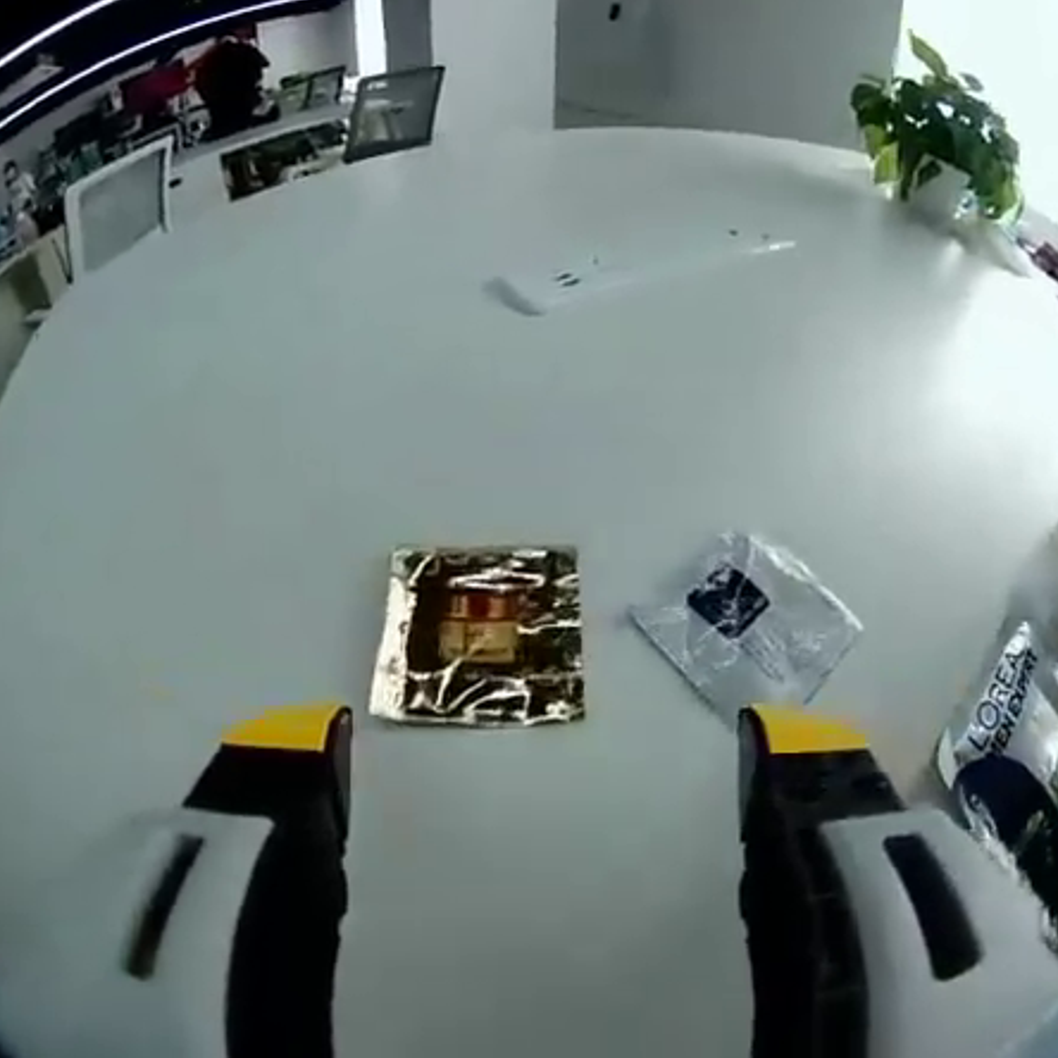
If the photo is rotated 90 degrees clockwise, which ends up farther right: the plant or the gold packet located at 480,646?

The plant.

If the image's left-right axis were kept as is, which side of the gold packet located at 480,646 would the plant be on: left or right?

Right.

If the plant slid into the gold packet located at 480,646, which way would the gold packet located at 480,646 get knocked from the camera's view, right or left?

Left.

